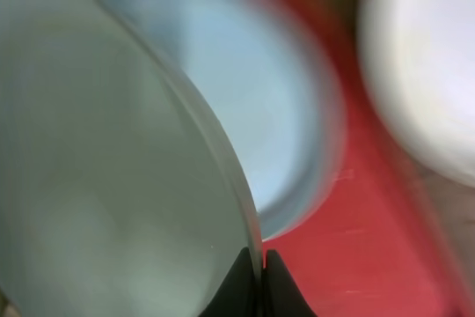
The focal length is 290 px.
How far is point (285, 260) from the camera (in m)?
0.242
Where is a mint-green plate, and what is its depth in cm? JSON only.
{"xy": [94, 167], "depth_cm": 11.1}
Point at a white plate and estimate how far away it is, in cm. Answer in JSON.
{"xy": [456, 80], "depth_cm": 15.7}
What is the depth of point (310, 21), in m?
0.168
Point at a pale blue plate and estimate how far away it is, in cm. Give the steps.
Position in the image: (270, 114)
Edge pixels: (210, 105), (311, 37)
Size in pixels = √((311 − 210)² + (105 − 37)²) = 122 px
Physical size ≈ 8.2 cm
Depth = focal length × physical size / size in pixels = 290 × 8.2 / 122 = 19.5 cm
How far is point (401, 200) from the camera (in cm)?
19.5
